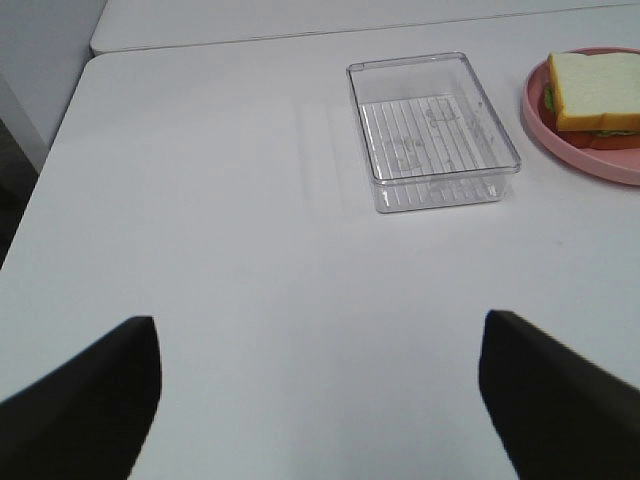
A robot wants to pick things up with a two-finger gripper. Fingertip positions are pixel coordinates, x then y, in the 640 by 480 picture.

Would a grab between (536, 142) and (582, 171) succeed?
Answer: No

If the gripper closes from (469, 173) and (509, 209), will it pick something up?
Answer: Yes

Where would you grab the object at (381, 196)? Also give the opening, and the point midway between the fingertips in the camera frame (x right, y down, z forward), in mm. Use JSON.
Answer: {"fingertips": [[459, 133], [507, 127]], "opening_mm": 51, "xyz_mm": [171, -91, 514]}

